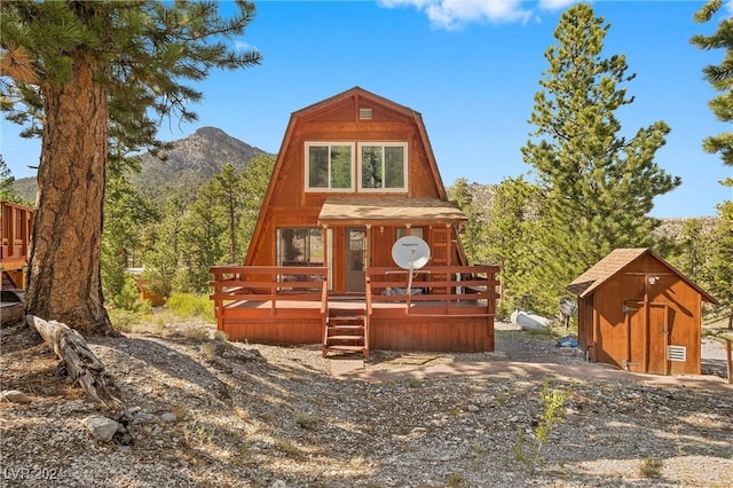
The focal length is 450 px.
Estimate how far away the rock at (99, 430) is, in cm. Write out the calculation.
Edges: (85, 428), (122, 428)
Actual size ~ 32.6 cm
Size in the image = 122 - 85 = 37 px
Depth = focal length * actual size / size in the image = 450 * 32.6 / 37 = 396.5 cm
